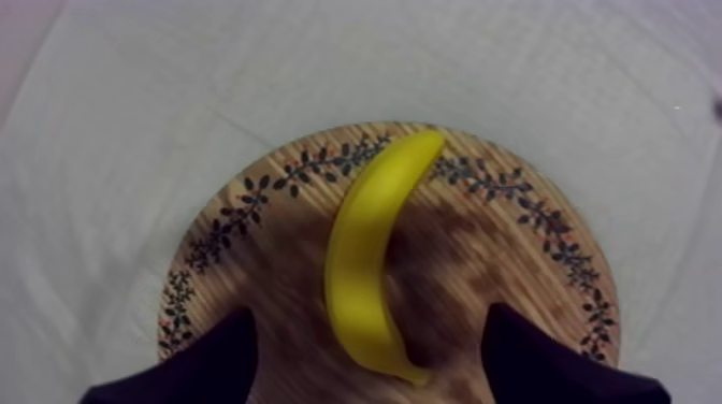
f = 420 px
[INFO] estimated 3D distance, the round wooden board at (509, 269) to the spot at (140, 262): 28 centimetres
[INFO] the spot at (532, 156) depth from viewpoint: 27 centimetres
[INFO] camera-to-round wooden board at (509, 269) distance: 27 centimetres
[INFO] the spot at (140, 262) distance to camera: 30 centimetres
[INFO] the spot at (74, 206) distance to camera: 31 centimetres
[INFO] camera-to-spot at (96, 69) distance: 30 centimetres
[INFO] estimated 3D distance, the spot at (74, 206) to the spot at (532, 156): 38 centimetres
